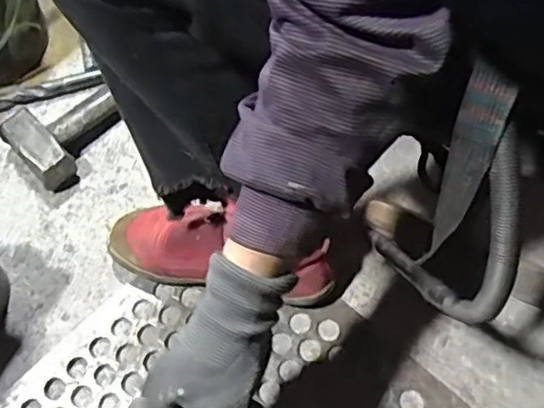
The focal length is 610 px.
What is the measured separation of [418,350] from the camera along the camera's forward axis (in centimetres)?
56.8

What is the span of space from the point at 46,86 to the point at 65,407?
1.189ft

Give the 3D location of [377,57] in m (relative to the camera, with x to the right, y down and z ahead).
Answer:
(0.056, -0.078, 0.334)

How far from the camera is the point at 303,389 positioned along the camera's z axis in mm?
545

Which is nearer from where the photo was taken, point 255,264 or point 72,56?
point 255,264

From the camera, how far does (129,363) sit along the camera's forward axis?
1.836ft

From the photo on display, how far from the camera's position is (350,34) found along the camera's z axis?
335 millimetres

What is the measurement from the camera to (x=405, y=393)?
551 mm

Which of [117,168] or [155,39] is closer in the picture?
[155,39]

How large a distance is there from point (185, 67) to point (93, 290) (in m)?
0.29

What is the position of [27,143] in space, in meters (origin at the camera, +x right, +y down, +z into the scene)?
(-0.253, -0.062, 0.617)

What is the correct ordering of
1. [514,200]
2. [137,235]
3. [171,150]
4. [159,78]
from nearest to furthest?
[514,200]
[159,78]
[171,150]
[137,235]

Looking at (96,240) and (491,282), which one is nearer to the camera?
(491,282)

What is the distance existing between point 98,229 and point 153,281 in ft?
0.28

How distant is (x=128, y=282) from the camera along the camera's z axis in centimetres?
59.9

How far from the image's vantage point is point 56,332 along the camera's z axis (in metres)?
0.57

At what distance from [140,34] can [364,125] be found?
14.5 centimetres

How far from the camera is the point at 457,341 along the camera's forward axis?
573 mm

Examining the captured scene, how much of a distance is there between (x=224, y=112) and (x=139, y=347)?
0.858 ft

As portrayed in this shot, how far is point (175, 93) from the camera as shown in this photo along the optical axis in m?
0.41

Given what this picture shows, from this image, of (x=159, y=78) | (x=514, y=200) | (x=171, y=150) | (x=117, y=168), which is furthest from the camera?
(x=117, y=168)

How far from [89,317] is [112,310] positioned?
0.02 metres

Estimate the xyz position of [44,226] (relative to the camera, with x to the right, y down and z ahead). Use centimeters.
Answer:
(-23.8, 2.3, 62.7)
